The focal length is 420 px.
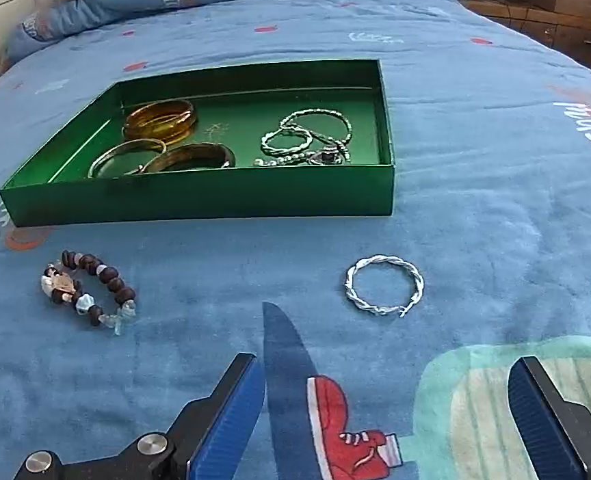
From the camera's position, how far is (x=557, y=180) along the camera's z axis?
0.856 ft

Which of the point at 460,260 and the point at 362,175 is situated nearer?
the point at 460,260

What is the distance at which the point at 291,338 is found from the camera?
0.190 m

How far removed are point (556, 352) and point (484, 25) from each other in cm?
80.8

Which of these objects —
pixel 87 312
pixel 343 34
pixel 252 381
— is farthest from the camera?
pixel 343 34

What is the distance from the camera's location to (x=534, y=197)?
250mm

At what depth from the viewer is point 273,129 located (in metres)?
0.352

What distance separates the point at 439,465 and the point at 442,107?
32.8 cm

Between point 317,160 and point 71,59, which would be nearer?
point 317,160

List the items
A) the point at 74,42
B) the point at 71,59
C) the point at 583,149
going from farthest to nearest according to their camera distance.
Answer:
the point at 74,42 > the point at 71,59 > the point at 583,149

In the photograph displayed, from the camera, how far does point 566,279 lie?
0.628 ft

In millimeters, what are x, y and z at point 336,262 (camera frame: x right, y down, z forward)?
(22, 12, 223)

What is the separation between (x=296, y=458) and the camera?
14.8cm

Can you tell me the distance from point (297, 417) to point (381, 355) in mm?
46

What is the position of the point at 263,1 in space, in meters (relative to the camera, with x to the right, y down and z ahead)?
(-0.121, -0.658, 1.045)

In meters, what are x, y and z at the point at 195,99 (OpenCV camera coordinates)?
(-0.114, -0.150, 0.435)

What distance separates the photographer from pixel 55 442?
6.36 inches

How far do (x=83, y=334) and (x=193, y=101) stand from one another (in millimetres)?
297

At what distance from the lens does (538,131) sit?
32.4 cm

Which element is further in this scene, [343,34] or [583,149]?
[343,34]

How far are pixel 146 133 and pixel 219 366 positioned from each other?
0.251 m

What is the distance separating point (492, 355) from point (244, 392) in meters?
0.121

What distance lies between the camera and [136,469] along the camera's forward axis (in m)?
0.069
